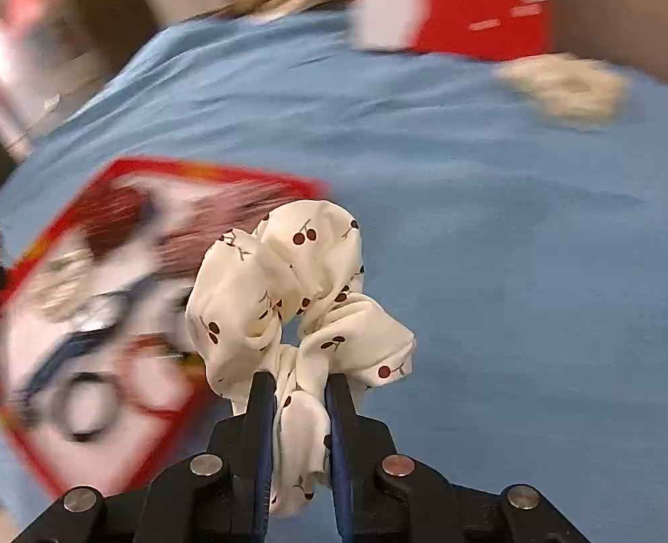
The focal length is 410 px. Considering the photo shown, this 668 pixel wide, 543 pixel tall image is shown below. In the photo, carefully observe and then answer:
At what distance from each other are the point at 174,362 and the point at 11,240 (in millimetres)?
358

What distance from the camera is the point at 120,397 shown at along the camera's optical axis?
229mm

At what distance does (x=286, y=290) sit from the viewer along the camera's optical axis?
0.128 metres

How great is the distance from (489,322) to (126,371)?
227mm

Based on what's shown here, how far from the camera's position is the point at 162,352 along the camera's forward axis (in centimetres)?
24.4

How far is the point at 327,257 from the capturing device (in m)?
0.133

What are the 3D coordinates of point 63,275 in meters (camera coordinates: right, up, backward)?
(-0.247, -0.003, -0.320)

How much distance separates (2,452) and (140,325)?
0.168m

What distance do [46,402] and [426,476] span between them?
287 mm

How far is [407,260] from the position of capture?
259 millimetres

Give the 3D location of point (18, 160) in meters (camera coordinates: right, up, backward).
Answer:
(-0.785, 0.288, -0.788)

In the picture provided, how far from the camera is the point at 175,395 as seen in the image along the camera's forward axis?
8.78 inches

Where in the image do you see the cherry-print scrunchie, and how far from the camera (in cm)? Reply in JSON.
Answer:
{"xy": [295, 292], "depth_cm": 12.9}

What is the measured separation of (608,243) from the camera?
231 mm

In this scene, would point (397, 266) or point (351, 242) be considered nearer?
point (351, 242)

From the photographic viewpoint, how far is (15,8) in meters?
0.628

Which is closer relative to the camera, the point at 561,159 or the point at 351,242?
the point at 351,242

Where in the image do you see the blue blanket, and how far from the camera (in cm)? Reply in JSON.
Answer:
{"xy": [569, 298], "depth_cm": 21.7}

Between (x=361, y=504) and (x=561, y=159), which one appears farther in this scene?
(x=561, y=159)
